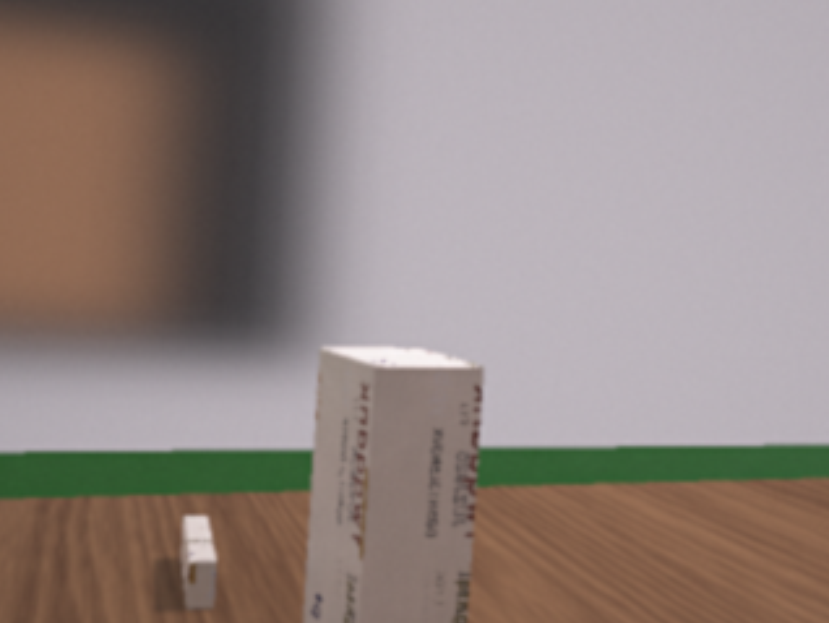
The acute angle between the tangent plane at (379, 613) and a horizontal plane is 90°.
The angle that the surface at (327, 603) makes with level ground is 90°.
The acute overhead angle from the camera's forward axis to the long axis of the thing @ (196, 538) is 14°.
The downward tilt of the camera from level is 3°.
